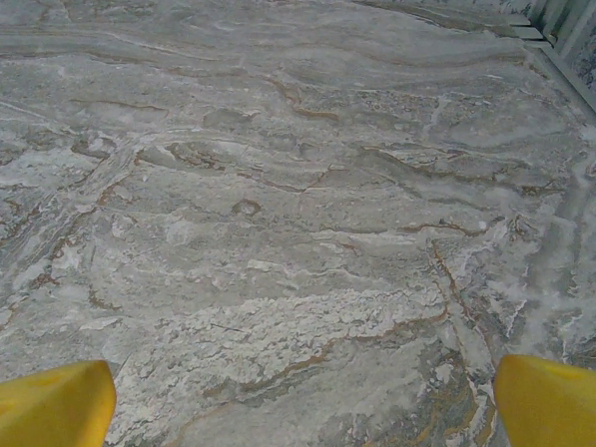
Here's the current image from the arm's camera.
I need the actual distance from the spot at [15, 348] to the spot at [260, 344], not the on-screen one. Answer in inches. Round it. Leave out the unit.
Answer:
4
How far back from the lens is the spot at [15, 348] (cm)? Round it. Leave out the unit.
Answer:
15
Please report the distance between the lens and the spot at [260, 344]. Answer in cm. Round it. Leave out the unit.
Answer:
16
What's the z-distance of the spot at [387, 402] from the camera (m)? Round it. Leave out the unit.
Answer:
0.15
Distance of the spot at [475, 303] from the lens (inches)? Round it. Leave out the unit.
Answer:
7
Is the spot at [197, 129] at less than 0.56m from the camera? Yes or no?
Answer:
Yes
